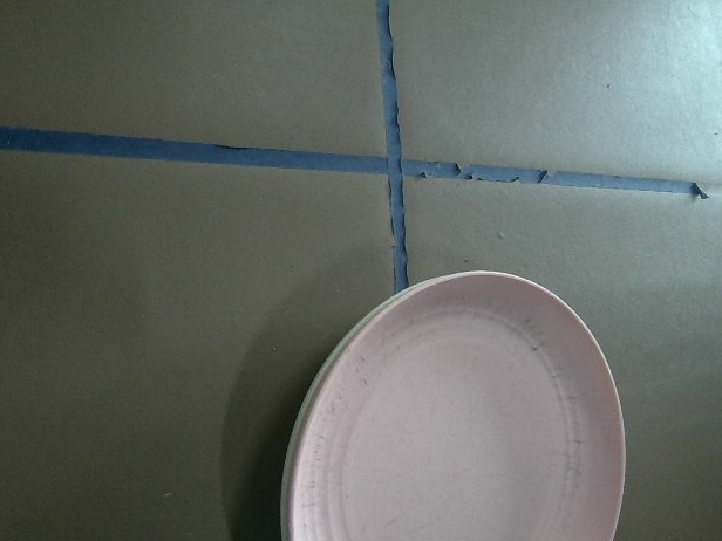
**Question:** How long would a straight line from point (517,363) to point (230,149) be?
(A) 0.063 m
(B) 0.209 m
(C) 0.094 m
(D) 0.140 m
**Answer:** (B) 0.209 m

**Question:** How long would a straight line from point (396,339) to point (690,137) be?
(A) 0.356 m
(B) 0.540 m
**Answer:** (A) 0.356 m

**Question:** How long would a straight line from point (84,170) to point (362,348) be?
(A) 0.156 m
(B) 0.104 m
(C) 0.046 m
(D) 0.069 m
**Answer:** (A) 0.156 m

**Question:** Which lies at a shorter distance from the camera: point (690,137) or point (549,13)?
(A) point (690,137)
(B) point (549,13)
**Answer:** (B) point (549,13)

**Question:** Compare the depth of point (517,363) and point (362,348). Which is farther?
(A) point (362,348)
(B) point (517,363)
**Answer:** (B) point (517,363)

**Question:** Tell me if point (84,170) is beyond 0.12 m from the camera.
(A) No
(B) Yes
**Answer:** (B) Yes

**Question:** please estimate depth for point (230,149)
(A) 0.549 m
(B) 0.280 m
**Answer:** (B) 0.280 m

